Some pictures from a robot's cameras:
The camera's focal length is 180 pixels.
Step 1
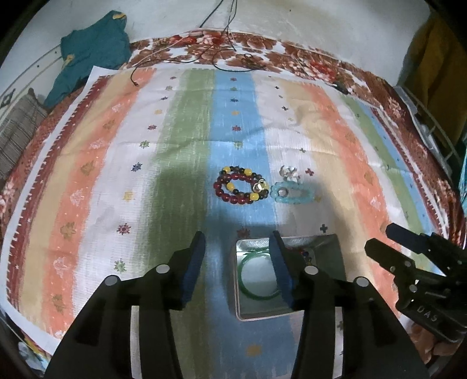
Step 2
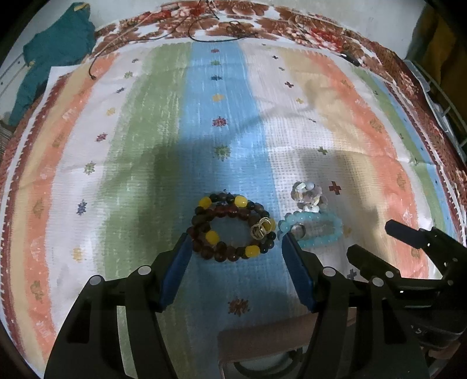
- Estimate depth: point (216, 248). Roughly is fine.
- 171 mm.
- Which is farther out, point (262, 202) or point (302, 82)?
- Point (302, 82).
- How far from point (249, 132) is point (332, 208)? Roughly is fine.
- 147 mm.
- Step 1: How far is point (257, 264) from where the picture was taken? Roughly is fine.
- 242 mm.
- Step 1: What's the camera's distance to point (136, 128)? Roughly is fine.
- 341 mm.
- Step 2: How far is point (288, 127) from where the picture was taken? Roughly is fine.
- 241 mm.
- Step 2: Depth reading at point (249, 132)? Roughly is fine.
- 231 mm.
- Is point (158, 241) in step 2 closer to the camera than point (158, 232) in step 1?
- Yes.
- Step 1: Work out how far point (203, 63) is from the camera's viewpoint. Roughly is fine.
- 543 mm.
